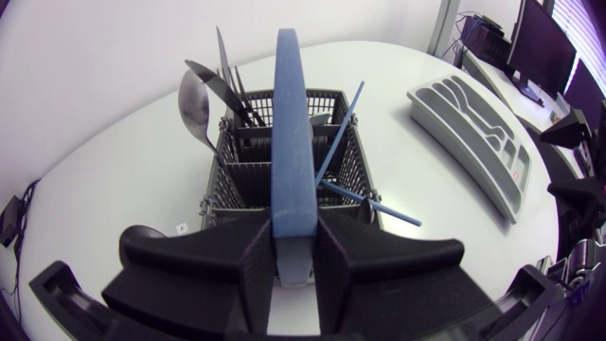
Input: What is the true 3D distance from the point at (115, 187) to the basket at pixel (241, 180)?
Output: Around 29.6 cm.
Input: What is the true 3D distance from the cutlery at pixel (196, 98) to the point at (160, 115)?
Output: Around 35.2 cm.
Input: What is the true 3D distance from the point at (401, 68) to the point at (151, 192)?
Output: Around 70.5 cm.
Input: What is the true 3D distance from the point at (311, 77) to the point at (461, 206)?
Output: Around 43.5 cm.
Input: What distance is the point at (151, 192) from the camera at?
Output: Around 30.4 cm.
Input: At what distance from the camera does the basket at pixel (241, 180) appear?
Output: Around 23.3 cm.
